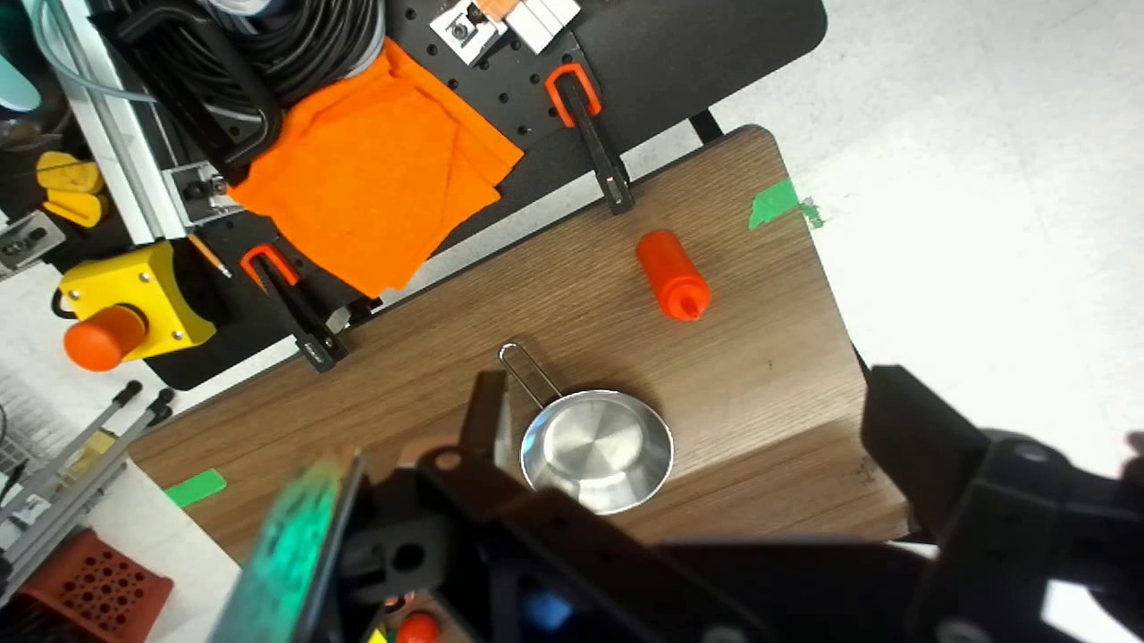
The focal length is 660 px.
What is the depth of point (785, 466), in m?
0.624
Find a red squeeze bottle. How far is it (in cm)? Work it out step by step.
Location: (677, 282)
Edge pixels: (653, 289), (692, 264)
Apparent size = sqrt((692 - 653)**2 + (289 - 264)**2) = 46 px
Actual size ~ 3.3 cm
Distance from the camera = focal length * actual size / apparent size = 660 * 3.3 / 46 = 47.3 cm
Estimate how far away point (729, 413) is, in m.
0.596
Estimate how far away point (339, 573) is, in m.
0.091
